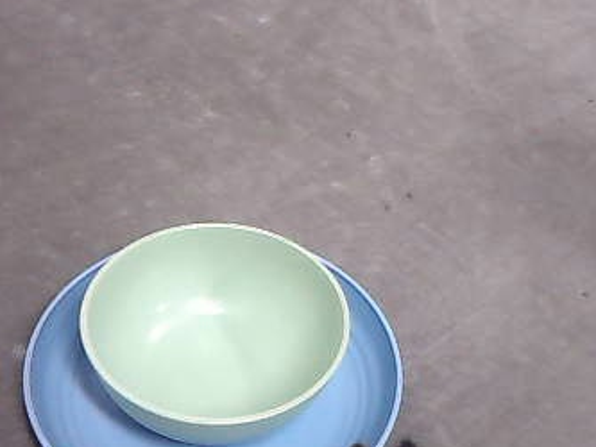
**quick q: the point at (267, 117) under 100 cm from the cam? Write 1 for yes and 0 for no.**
1

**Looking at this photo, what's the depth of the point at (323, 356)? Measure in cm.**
roughly 44.8 cm

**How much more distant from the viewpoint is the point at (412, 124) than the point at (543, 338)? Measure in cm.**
roughly 16.1 cm

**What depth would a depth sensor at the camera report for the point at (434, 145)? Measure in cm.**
roughly 66.1 cm

